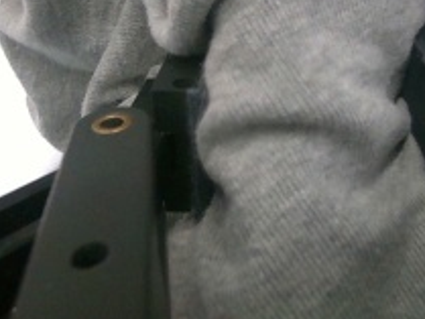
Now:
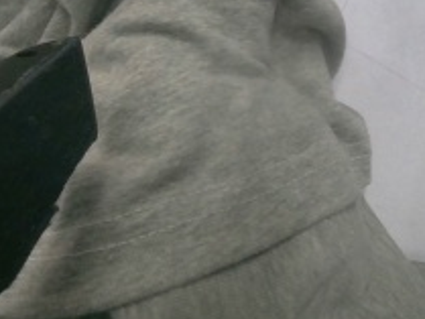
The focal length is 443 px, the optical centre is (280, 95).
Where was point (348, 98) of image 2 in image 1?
out of view
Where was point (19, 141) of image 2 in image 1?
on the gripper
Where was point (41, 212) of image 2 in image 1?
on the gripper
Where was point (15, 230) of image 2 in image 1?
on the gripper
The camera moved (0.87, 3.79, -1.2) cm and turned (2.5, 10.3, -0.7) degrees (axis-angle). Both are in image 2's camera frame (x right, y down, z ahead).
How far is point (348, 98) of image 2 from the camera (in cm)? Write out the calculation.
Same point in image 1: out of view, so can't triangulate
Estimated depth ≈ 22.6 cm
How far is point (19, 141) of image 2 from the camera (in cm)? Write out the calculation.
Same point in image 1: it moves with the camera, so can't triangulate
Estimated depth ≈ 6.7 cm
